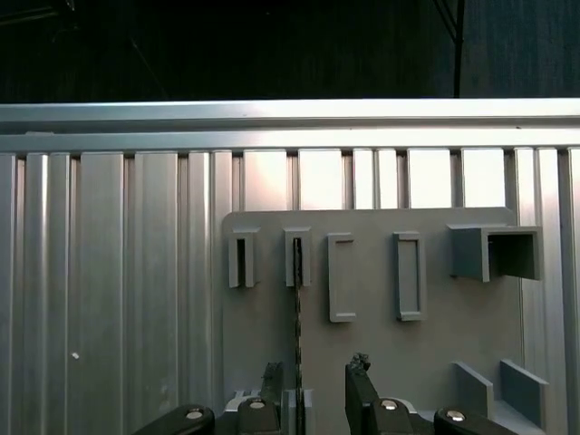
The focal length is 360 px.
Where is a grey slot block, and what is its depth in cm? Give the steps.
Location: (410, 245)
Edges: (408, 231), (412, 320)
Size in pixels = √((412 - 408)² + (320 - 231)²) = 89 px
Actual size ≈ 5.9 cm
Distance = focal length · actual size / size in pixels = 360 · 5.9 / 89 = 23.9 cm
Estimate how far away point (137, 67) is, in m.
1.105
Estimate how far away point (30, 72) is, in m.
1.106
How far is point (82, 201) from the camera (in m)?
0.257
